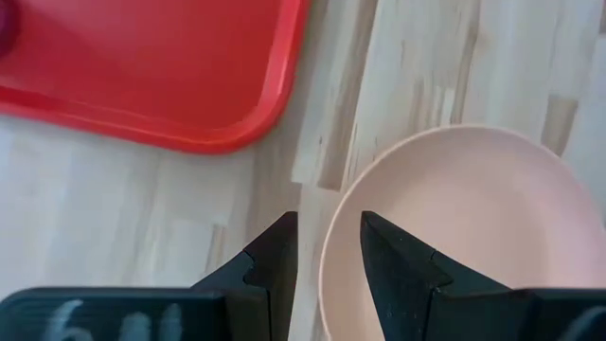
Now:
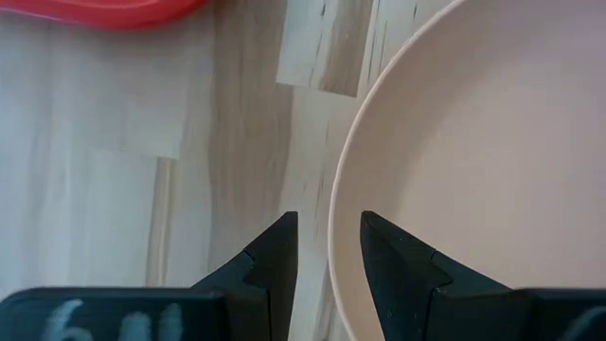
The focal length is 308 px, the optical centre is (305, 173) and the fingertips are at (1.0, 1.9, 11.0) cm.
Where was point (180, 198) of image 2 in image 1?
[225, 252]
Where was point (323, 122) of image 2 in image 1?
[319, 206]
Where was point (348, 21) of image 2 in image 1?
[336, 147]
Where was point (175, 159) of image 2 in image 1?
[225, 227]
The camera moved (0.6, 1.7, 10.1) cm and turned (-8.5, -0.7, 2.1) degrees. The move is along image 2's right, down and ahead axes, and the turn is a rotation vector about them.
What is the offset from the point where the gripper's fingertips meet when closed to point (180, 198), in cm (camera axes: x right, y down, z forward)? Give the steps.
Same point in image 1: (225, 252)
Lens distortion: small
Corrected for the turn = (225, 252) rotated by (8.5, 0.7, -2.1) degrees = (233, 207)
Disparity in x = 233 - 180 = 53 px
Pixels from centre = 233 - 305 = -72 px
Depth = (focal length * move right - pixels from centre * move ahead) / disparity = (308 * 0.6 - (-72) * 10.1) / 53 = (184.8 - (-727.2)) / 53 = 912 / 53 = 17.2 cm
Right of the camera = (x - centre x) * depth / focal length = (180 - 305) * 17.2 / 308 = -7.0 cm
Down from the camera = (y - centre y) * depth / focal length = (198 - 173) * 17.2 / 308 = 1.4 cm
From the fingertips = (right, down, depth) - fingertips = (-7.0, 1.4, 17.2) - (1.0, 1.9, 11.0) = (-8.0, -0.5, 6.2) cm
Between the fingers? no
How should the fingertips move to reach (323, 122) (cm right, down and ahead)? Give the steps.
Same point in image 1: (319, 206)
Lens distortion: small
Corrected for the turn = (319, 206) rotated by (8.5, 0.7, -2.1) degrees = (323, 160)
Disparity in y = 160 - 122 = 38 px
Pixels from centre = 160 - 173 = -13 px
Depth = (focal length * move down - pixels from centre * move ahead) / disparity = (308 * 1.7 - (-13) * 10.1) / 38 = (523.6 - (-131.3)) / 38 = 654.9 / 38 = 17.2 cm
Right of the camera = (x - centre x) * depth / focal length = (323 - 305) * 17.2 / 308 = 1.0 cm
Down from the camera = (y - centre y) * depth / focal length = (122 - 173) * 17.2 / 308 = -2.8 cm
From the fingertips = (right, down, depth) - fingertips = (1.0, -2.8, 17.2) - (1.0, 1.9, 11.0) = (0.0, -4.7, 6.2) cm
Between the fingers? no
